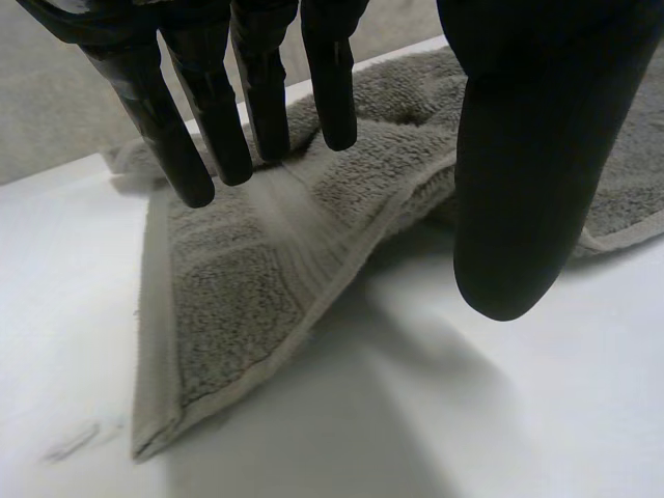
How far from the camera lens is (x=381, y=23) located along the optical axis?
690 millimetres

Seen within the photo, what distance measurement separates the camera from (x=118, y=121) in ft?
1.964

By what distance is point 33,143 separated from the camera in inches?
22.29

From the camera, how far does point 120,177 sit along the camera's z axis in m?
0.523

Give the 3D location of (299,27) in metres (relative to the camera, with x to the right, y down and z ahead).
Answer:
(-0.053, -0.356, 0.640)

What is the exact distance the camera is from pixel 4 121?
0.543 meters

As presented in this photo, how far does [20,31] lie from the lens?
51.1 cm

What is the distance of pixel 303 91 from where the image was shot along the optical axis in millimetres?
646

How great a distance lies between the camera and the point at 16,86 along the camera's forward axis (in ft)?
1.746

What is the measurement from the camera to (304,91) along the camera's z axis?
2.115 feet

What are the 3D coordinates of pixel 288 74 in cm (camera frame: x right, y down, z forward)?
(-7.2, -29.3, 66.7)
